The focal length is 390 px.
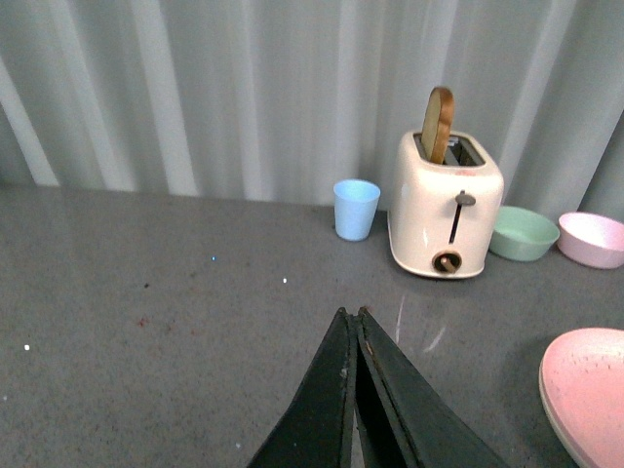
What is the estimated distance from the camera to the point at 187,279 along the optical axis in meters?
0.57

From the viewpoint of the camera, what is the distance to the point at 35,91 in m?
0.72

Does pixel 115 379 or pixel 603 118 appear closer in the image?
pixel 115 379

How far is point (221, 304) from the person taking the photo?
523 mm

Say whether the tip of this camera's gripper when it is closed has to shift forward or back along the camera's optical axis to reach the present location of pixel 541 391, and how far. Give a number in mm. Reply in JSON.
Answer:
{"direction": "forward", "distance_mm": 289}

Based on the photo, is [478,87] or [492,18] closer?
[492,18]

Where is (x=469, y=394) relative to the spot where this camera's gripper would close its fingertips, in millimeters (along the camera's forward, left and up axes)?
(306, -158, -142)

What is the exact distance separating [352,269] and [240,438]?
303 mm

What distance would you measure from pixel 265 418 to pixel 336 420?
1.157 ft

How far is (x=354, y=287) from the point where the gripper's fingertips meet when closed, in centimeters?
46.4

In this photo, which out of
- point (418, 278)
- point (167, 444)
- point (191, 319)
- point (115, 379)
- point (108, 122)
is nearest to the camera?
point (167, 444)

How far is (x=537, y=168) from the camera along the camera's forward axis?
2.400 feet

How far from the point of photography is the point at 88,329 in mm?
477

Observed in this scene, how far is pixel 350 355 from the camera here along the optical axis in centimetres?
7.9

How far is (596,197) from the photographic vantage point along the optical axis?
28.20 inches

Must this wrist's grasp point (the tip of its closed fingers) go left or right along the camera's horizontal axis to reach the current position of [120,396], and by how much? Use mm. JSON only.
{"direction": "left", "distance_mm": 206}

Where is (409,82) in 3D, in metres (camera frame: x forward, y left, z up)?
(0.652, -0.165, 0.264)

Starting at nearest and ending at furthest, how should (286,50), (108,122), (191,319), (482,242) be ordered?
(191,319)
(482,242)
(286,50)
(108,122)

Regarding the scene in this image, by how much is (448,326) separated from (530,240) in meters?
0.30

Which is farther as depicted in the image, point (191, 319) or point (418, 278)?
point (418, 278)

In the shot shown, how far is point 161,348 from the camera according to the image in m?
0.45

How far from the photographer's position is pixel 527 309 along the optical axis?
528 mm

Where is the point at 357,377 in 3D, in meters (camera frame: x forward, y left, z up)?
(0.081, -0.009, -0.029)

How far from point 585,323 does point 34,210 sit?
94.5 centimetres

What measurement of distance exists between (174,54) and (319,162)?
306mm

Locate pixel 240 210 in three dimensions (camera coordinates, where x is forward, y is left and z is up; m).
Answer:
(0.765, 0.140, 0.058)

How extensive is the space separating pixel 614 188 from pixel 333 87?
20.95 inches
